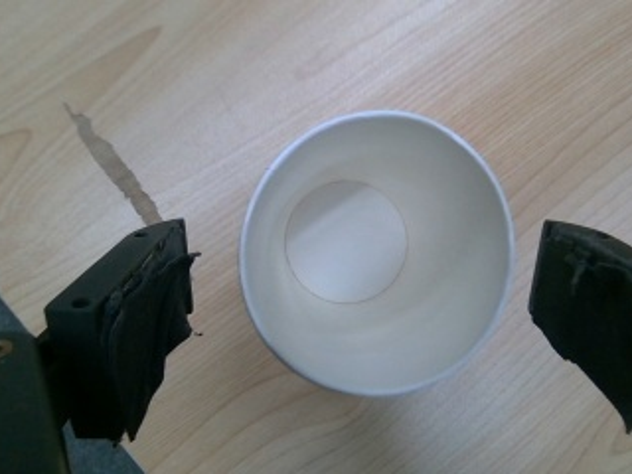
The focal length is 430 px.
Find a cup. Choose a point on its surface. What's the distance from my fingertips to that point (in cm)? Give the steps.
Where the fingertips would meet: pixel (354, 265), depth ≈ 11.4 cm
Cup: pixel (378, 245), depth ≈ 18.6 cm
Forward = object depth - fingertip depth = 18.6 - 11.4 = 7.2 cm
Right of the fingertips ≈ 1.6 cm
Down from the fingertips ≈ -0.4 cm
Distance = √(forward² + right² + down²) = √(7.2² + 1.6² + (-0.4)²) = 7.4 cm
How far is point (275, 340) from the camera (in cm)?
11.0
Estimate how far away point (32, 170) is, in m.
0.184
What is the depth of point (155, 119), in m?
0.185
